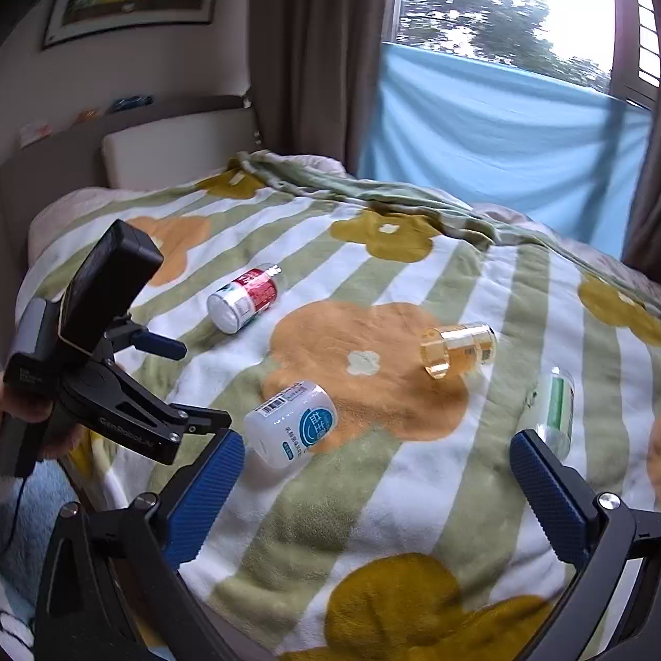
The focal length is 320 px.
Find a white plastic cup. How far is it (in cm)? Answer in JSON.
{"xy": [284, 427], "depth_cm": 26.3}
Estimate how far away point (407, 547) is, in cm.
23.5
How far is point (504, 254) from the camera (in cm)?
65.4
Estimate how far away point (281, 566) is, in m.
0.216
